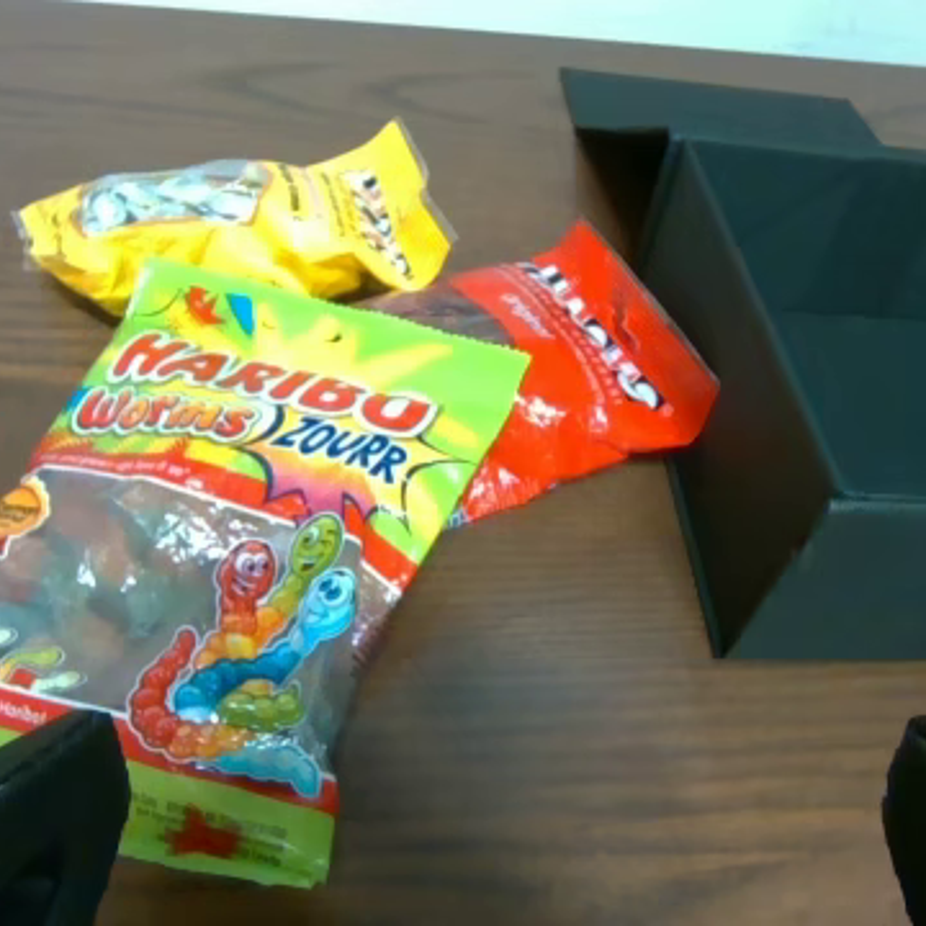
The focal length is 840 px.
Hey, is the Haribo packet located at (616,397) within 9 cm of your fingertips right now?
no
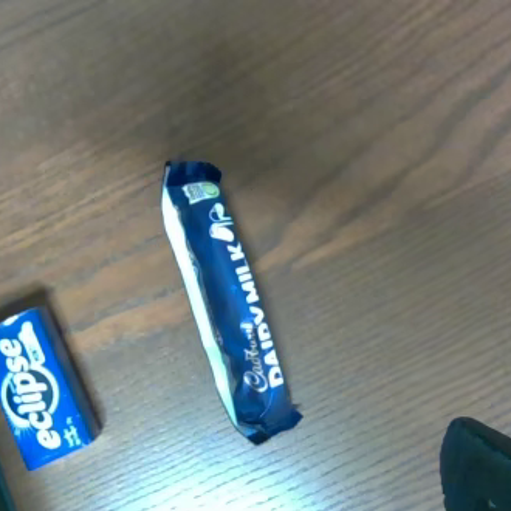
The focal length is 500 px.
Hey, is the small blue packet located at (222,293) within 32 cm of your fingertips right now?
yes
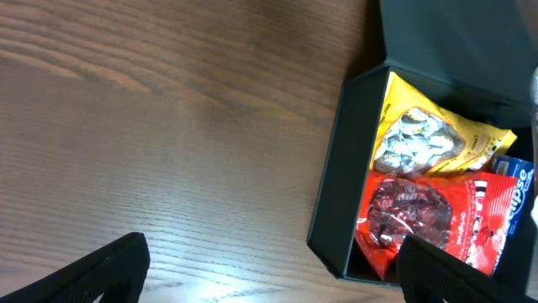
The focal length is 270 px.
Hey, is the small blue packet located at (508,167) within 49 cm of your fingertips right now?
yes
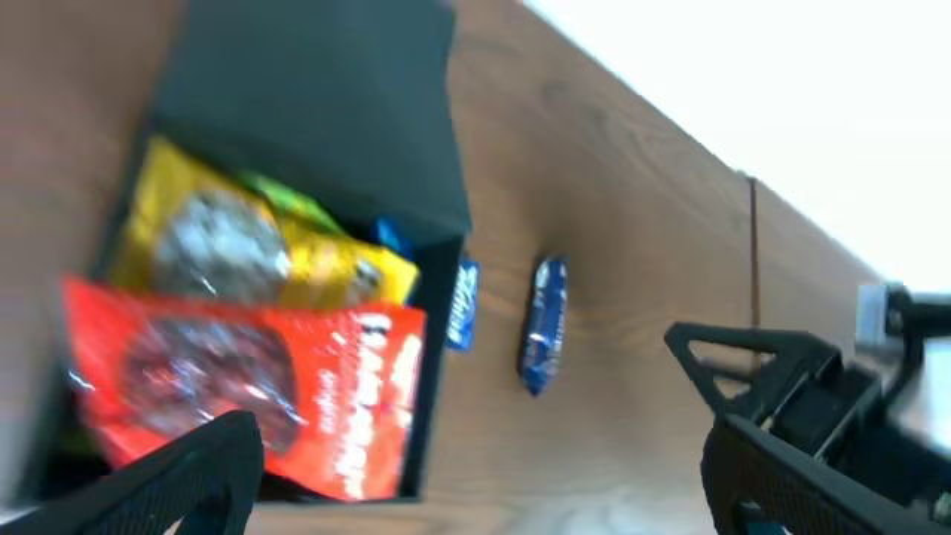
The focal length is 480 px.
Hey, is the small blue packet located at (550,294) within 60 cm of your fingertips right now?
yes
